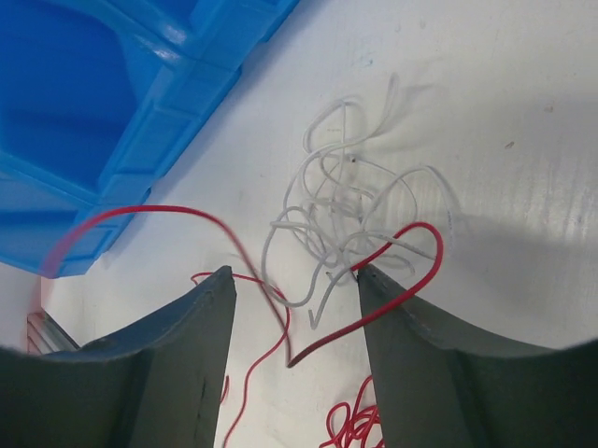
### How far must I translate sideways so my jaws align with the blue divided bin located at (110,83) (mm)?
Left by 171 millimetres

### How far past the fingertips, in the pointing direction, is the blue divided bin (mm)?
229 millimetres

